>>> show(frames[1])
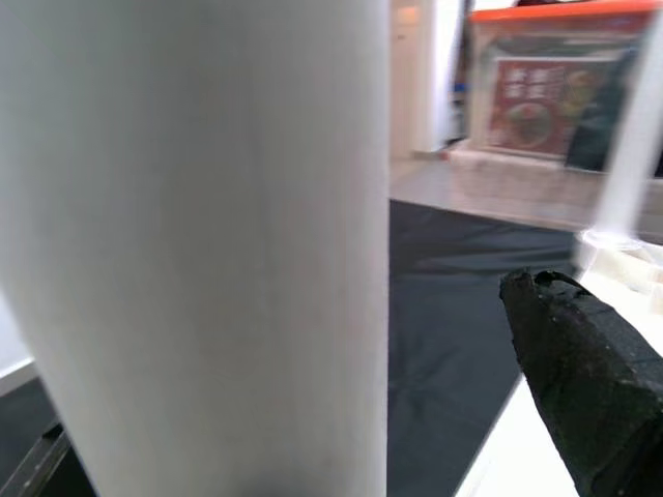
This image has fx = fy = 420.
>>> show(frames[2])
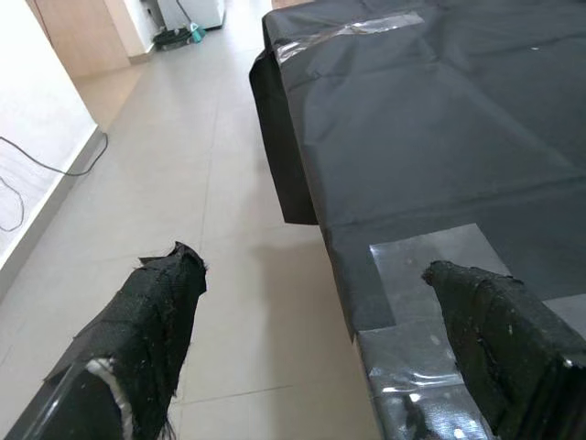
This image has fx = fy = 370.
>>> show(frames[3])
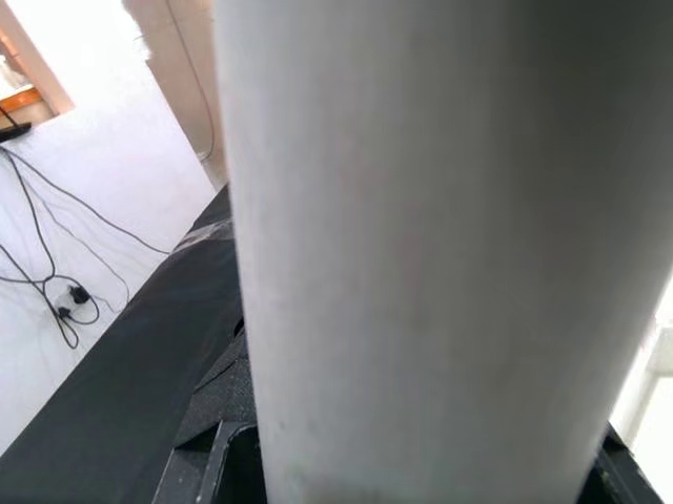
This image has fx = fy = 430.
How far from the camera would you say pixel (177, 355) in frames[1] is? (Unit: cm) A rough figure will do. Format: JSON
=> {"value_cm": 5}
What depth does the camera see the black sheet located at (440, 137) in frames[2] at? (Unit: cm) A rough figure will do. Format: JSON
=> {"value_cm": 25}
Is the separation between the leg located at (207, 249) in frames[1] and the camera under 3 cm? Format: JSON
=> {"value": false}
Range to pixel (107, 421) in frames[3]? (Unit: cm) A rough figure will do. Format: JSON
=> {"value_cm": 31}
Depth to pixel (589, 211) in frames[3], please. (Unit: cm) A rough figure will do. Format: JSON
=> {"value_cm": 4}
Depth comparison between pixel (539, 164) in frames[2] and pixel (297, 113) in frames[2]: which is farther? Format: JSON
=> {"value": "pixel (297, 113) in frames[2]"}
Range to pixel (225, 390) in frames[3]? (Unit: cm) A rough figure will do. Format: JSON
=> {"value_cm": 7}
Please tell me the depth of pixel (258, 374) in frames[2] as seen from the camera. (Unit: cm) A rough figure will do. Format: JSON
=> {"value_cm": 90}
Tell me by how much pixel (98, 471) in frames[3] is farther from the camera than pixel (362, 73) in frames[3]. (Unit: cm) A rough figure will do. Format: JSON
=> {"value_cm": 24}
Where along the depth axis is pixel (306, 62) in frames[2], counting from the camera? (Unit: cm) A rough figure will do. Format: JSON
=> {"value_cm": 39}
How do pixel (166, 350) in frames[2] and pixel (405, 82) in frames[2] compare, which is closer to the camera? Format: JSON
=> {"value": "pixel (166, 350) in frames[2]"}
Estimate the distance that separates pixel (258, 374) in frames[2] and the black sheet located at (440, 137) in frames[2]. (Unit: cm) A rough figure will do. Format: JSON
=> {"value_cm": 80}
